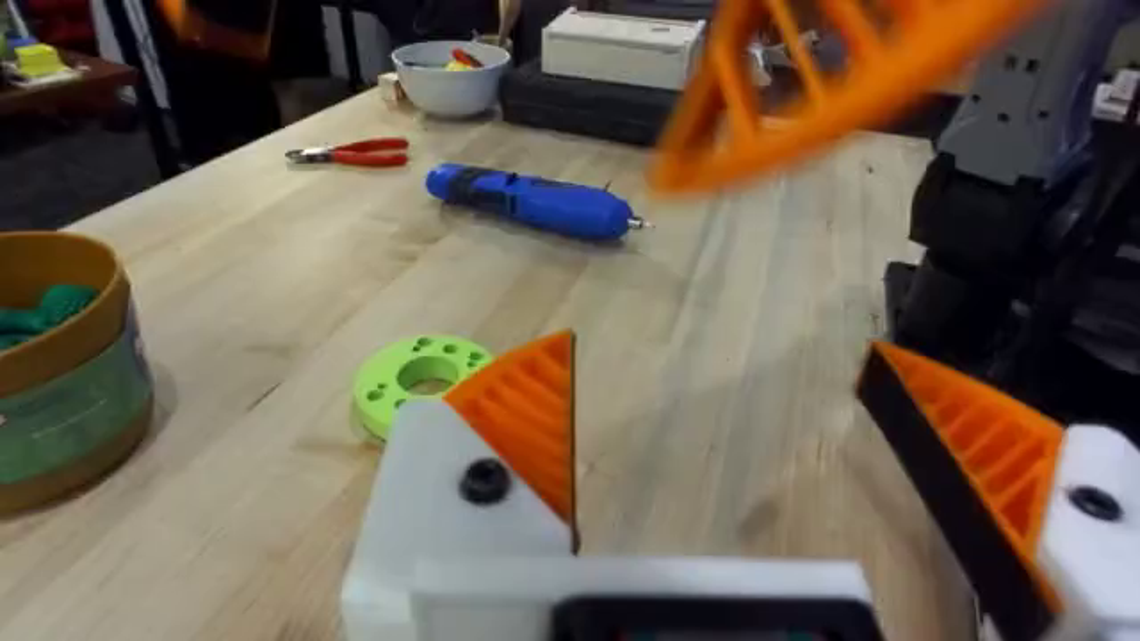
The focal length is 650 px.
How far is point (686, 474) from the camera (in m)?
0.37
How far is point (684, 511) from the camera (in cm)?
35.0
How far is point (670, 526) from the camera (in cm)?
34.2
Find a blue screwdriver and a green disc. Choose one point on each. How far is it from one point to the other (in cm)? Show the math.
Blue screwdriver: pixel (537, 200), depth: about 58.2 cm
Green disc: pixel (419, 381), depth: about 41.9 cm
Offset in the image plane: about 16.4 cm
Depth offset = 58.2 - 41.9 = 16.3 cm
Straight-line distance = sqrt(offset in the image plane^2 + depth offset^2) = sqrt(16.4^2 + 16.3^2) = 23.1 cm
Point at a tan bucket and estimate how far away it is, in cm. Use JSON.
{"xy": [63, 364], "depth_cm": 30.4}
